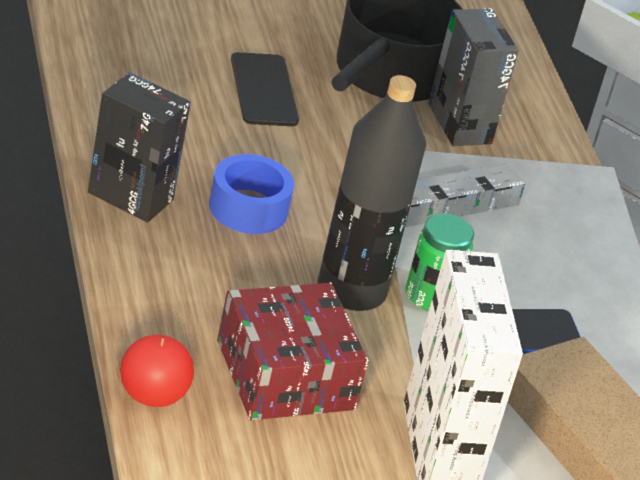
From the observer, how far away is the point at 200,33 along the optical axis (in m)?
3.08

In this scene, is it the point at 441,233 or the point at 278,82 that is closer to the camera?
the point at 441,233

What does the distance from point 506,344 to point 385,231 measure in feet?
1.11

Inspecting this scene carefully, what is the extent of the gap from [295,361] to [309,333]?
0.05 metres

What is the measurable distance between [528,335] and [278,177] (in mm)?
380

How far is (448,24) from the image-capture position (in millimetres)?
3110

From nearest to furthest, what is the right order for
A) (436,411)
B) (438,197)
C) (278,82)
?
(436,411), (438,197), (278,82)

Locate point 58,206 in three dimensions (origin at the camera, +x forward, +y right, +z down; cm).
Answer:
(370.1, -44.0, -5.6)

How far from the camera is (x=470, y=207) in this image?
2858mm

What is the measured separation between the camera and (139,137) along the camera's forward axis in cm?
267.2

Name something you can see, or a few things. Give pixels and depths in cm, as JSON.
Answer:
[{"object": "bottle", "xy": [374, 199], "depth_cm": 257.2}]

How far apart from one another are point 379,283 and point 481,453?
0.34m

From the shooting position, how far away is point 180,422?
247.4cm

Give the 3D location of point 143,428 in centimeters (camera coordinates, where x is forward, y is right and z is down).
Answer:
(245.6, -19.7, 21.1)

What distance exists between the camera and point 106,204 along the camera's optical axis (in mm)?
2751

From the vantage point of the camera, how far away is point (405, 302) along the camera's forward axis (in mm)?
2706

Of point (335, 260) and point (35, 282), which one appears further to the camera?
point (35, 282)

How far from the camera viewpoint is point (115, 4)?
10.175 feet
